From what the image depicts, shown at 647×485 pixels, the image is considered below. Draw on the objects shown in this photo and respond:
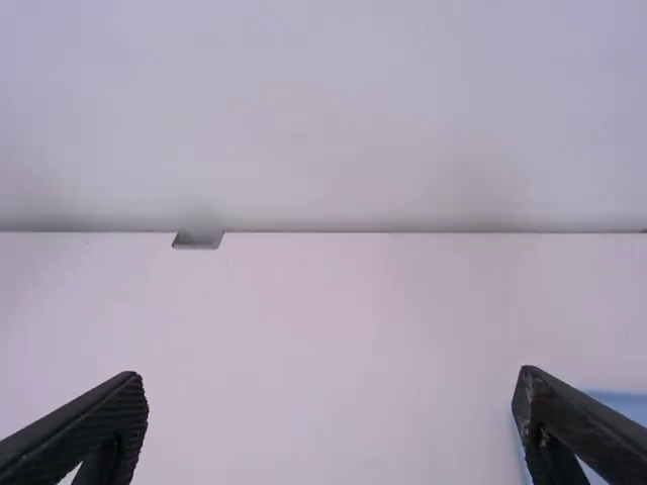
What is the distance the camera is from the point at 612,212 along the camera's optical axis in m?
0.477

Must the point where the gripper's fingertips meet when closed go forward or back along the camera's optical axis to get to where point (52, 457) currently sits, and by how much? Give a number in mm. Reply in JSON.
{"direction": "back", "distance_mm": 30}

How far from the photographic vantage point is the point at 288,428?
34.0 centimetres

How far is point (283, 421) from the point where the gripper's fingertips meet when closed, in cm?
27.8

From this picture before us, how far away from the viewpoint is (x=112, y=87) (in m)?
0.428

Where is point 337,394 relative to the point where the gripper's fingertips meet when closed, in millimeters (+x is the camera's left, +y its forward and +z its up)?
(-11, 263, -98)

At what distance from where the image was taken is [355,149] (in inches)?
17.86

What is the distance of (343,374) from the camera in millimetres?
372

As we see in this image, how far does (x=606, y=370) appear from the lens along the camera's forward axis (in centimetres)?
35.4

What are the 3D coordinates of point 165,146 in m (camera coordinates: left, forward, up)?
(0.191, 0.474, 0.122)

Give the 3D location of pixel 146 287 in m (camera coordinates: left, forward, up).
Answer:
(0.212, 0.469, -0.048)

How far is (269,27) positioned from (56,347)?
1.290 feet

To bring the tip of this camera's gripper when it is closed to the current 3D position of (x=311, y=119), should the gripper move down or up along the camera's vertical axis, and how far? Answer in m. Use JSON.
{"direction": "up", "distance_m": 0.174}

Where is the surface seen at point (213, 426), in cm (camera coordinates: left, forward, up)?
(9.7, 34.5, -15.7)

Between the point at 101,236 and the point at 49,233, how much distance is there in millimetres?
85

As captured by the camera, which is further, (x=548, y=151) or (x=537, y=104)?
(x=548, y=151)

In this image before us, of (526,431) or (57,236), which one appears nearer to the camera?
(526,431)

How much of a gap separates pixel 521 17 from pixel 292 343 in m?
0.367

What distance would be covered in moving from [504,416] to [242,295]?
28.6 cm

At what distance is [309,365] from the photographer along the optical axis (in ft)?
1.251

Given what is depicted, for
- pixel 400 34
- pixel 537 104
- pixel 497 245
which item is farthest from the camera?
pixel 497 245

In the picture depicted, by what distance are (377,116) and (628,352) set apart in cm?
33.3

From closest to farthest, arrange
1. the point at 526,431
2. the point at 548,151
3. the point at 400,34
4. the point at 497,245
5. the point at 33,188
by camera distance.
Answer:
the point at 526,431 → the point at 400,34 → the point at 548,151 → the point at 497,245 → the point at 33,188

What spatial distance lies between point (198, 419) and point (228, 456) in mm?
45

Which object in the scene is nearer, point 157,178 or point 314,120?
point 314,120

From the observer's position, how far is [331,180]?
0.486 m

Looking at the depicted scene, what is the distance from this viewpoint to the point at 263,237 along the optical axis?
1.692ft
